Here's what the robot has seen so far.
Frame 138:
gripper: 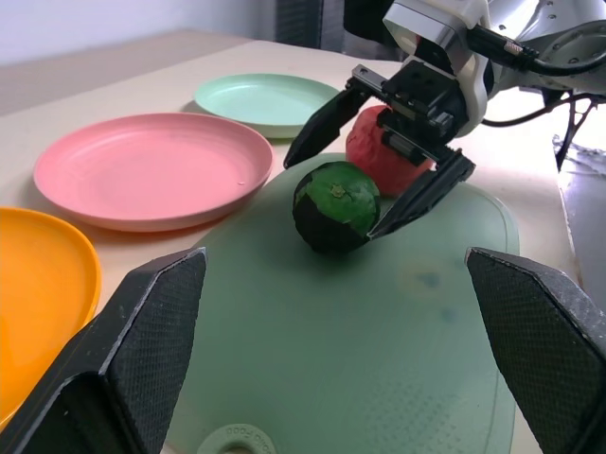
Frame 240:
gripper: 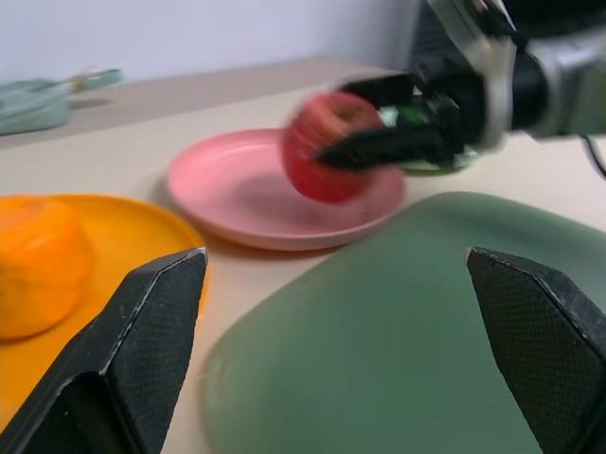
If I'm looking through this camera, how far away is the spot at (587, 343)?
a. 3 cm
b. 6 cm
b
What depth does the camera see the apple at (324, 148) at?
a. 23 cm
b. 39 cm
a
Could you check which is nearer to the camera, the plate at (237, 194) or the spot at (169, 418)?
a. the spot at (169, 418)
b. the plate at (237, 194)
a
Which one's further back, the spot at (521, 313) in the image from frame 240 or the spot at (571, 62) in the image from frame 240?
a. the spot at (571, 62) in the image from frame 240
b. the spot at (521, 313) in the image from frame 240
a
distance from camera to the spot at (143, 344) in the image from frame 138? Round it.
7 cm
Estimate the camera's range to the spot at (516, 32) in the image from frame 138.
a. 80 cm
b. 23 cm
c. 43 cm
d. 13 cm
b
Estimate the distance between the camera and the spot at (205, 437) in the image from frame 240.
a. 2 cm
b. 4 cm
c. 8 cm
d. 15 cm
d
